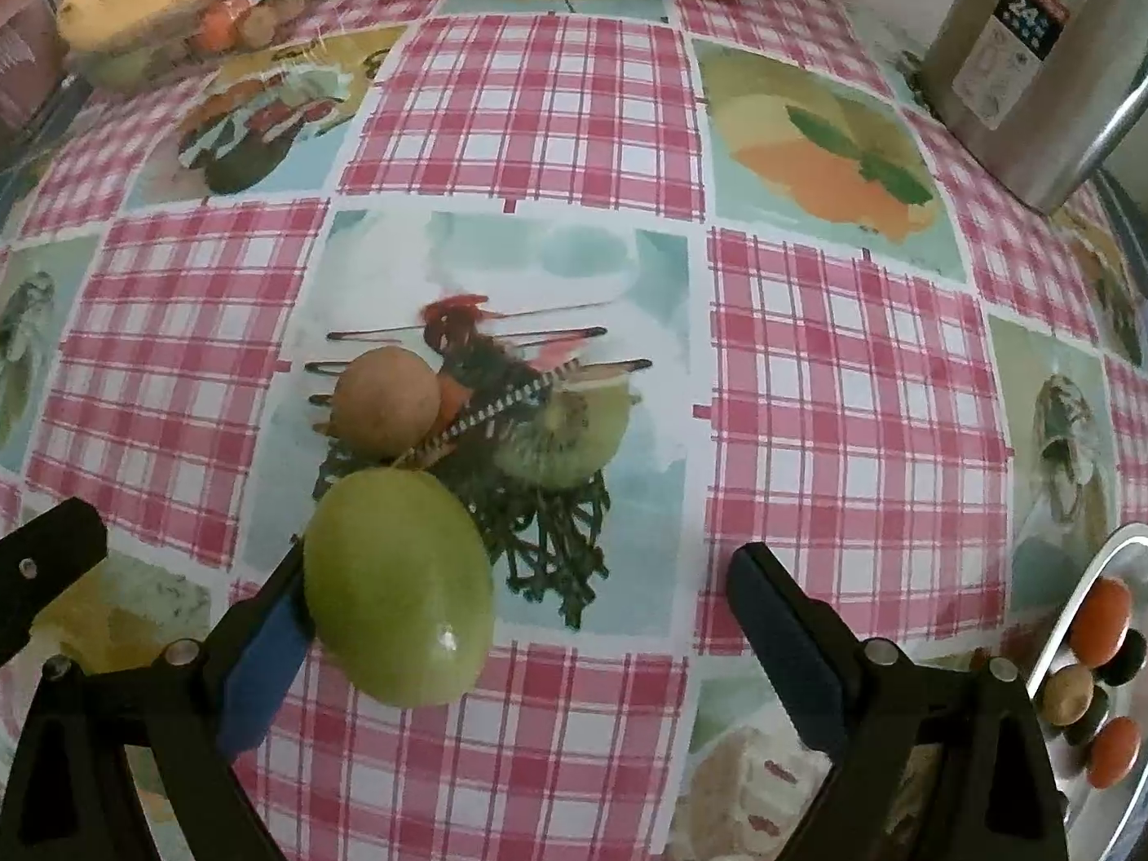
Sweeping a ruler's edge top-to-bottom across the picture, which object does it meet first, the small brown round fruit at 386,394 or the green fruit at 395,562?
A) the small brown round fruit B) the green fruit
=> A
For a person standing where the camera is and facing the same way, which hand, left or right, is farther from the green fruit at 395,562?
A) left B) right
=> B
